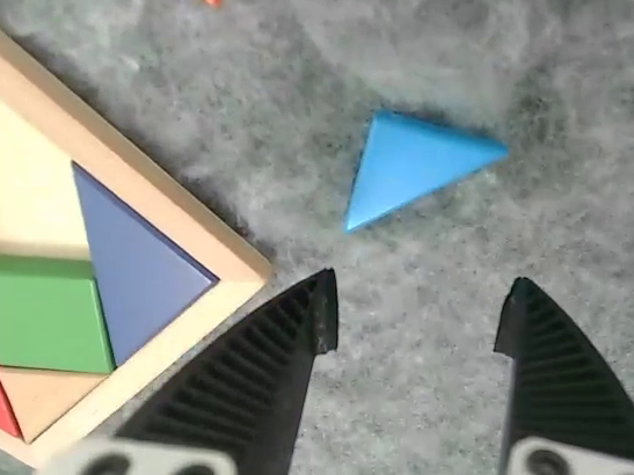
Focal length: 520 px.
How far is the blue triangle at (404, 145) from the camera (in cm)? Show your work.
Real size ≈ 2.4 cm
Edges: (387, 110), (428, 193)
Size in the image = √((428 - 387)² + (193 - 110)²) = 93 px
Depth = focal length × real size / size in the image = 520 × 2.4 / 93 = 13.4 cm
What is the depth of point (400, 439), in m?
0.183
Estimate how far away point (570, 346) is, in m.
0.099
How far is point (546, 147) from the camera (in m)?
0.135
